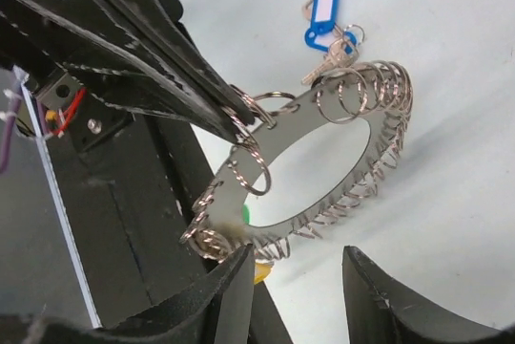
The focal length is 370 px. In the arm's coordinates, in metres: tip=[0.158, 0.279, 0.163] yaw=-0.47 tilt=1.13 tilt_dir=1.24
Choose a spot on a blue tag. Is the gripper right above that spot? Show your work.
Blue tag: pixel (325, 8)
Spot straight below the gripper: (354, 273)
Gap right in the image ≈ -0.014 m
Gap up in the image ≈ 0.228 m
Image right, in the arm's axes = (cos(yaw), sin(yaw)) = (cos(-0.47), sin(-0.47)) = (0.892, -0.453)
Image up, in the arm's axes = (-sin(yaw), cos(yaw)) = (0.453, 0.892)
Move = gap right · image right + gap up · image up = -0.014 · (0.892, -0.453) + 0.228 · (0.453, 0.892) = (0.091, 0.210) m
Target = tip + move = (0.158, 0.279) + (0.091, 0.210) = (0.249, 0.489) m
Distance to move = √(0.091² + 0.210²) = 0.229 m
Lined up (within 0.02 m)? 0.229 ≥ 0.02, so no
